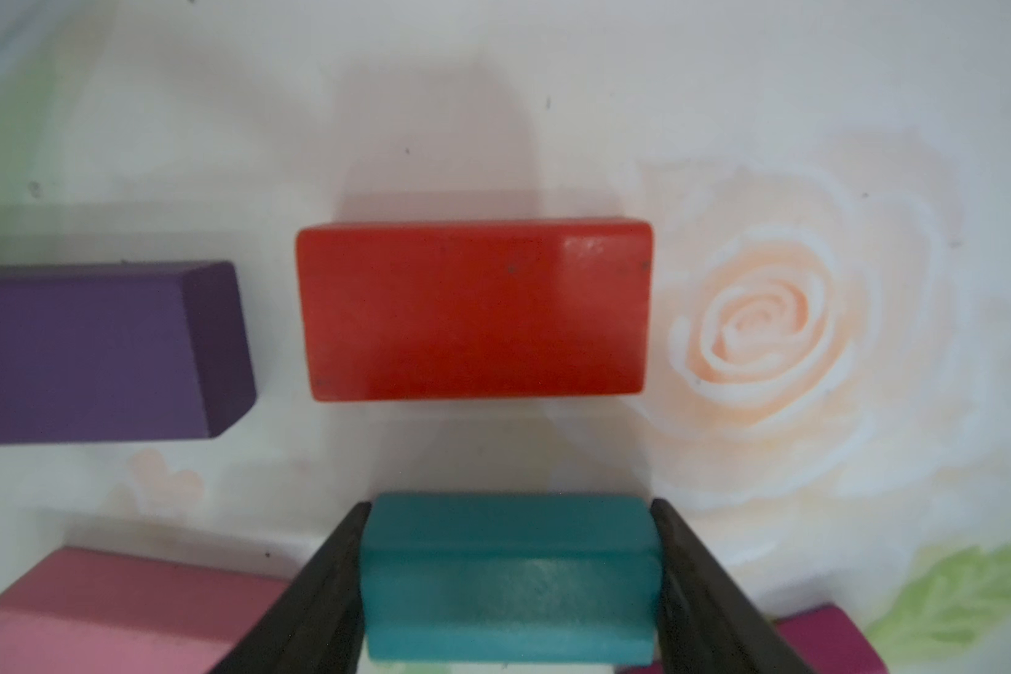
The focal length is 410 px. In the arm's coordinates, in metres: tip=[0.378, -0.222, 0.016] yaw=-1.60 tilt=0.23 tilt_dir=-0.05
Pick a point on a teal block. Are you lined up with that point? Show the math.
Teal block: at (492, 577)
Spot straight below the gripper: (515, 527)
Gap right in the image ≈ -0.004 m
Gap up in the image ≈ 0.004 m
Image right, in the arm's axes = (cos(yaw), sin(yaw)) = (cos(-1.60), sin(-1.60)) = (-0.029, -1.000)
Image up, in the arm's axes = (-sin(yaw), cos(yaw)) = (1.000, -0.029)
Move = gap right × image right + gap up × image up = -0.004 × (-0.029, -1.000) + 0.004 × (1.000, -0.029) = (0.004, 0.004) m
Goal = tip + move = (0.378, -0.222) + (0.004, 0.004) = (0.382, -0.218) m
Length of the move = √(0.004² + 0.004²) = 0.006 m
Lined up (within 0.02 m)? 0.006 < 0.02, so yes
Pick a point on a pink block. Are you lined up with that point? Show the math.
Pink block: at (111, 614)
Spot straight below the gripper: (515, 527)
Gap right in the image ≈ -0.085 m
Gap up in the image ≈ -0.009 m
Image right, in the arm's axes = (cos(yaw), sin(yaw)) = (cos(-1.60), sin(-1.60)) = (-0.029, -1.000)
Image up, in the arm's axes = (-sin(yaw), cos(yaw)) = (1.000, -0.029)
Move = gap right × image right + gap up × image up = -0.085 × (-0.029, -1.000) + (-0.009) × (1.000, -0.029) = (-0.007, 0.085) m
Goal = tip + move = (0.378, -0.222) + (-0.007, 0.085) = (0.371, -0.137) m
Length of the move = √((-0.007)² + 0.085²) = 0.085 m
Lined up (within 0.02 m)? 0.085 ≥ 0.02, so no
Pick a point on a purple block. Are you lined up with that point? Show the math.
Purple block: at (82, 352)
Spot straight below the gripper: (515, 527)
Gap right in the image ≈ -0.077 m
Gap up in the image ≈ 0.045 m
Image right, in the arm's axes = (cos(yaw), sin(yaw)) = (cos(-1.60), sin(-1.60)) = (-0.029, -1.000)
Image up, in the arm's axes = (-sin(yaw), cos(yaw)) = (1.000, -0.029)
Move = gap right × image right + gap up × image up = -0.077 × (-0.029, -1.000) + 0.045 × (1.000, -0.029) = (0.047, 0.076) m
Goal = tip + move = (0.378, -0.222) + (0.047, 0.076) = (0.425, -0.146) m
Length of the move = √(0.047² + 0.076²) = 0.089 m
Lined up (within 0.02 m)? 0.089 ≥ 0.02, so no
